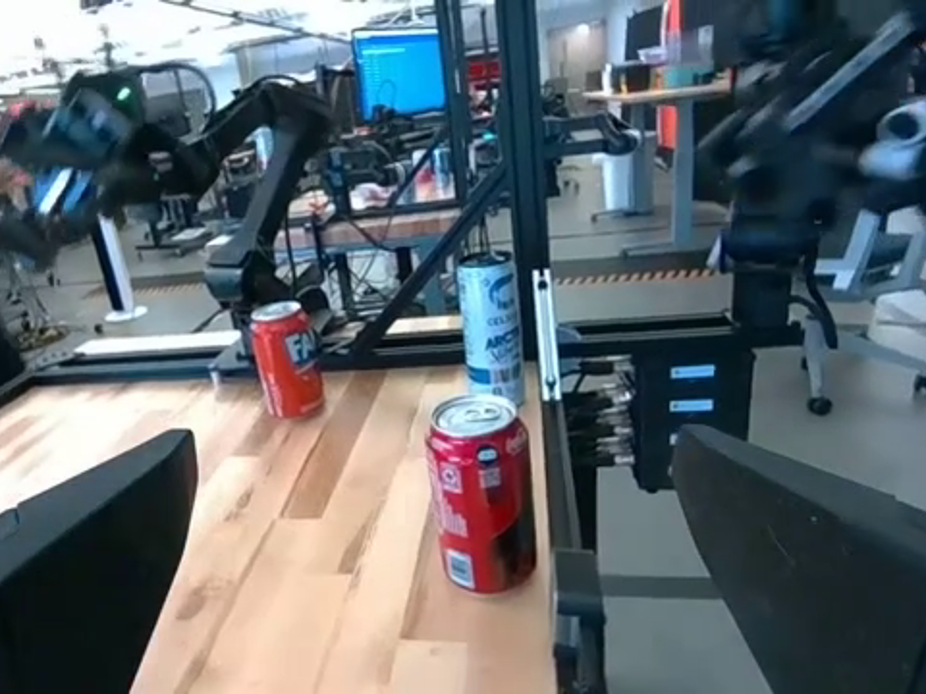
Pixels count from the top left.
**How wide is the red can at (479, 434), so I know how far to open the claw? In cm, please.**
around 6.2 cm

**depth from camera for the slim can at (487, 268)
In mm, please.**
around 598 mm

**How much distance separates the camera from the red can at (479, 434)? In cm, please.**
around 37.6 cm

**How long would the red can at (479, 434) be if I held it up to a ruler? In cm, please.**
around 13.2 cm

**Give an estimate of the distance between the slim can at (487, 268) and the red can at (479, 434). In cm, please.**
around 26.1 cm

